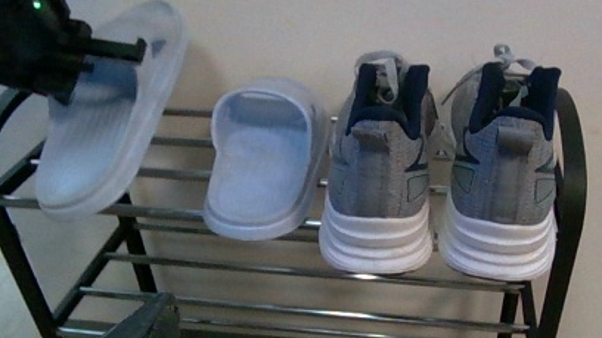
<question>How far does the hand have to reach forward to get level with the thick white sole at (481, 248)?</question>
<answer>roughly 9.6 inches</answer>
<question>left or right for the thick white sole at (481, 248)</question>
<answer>right</answer>
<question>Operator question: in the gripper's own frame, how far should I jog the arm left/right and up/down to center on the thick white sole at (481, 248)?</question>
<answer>right by 2.5 inches and down by 6.5 inches</answer>
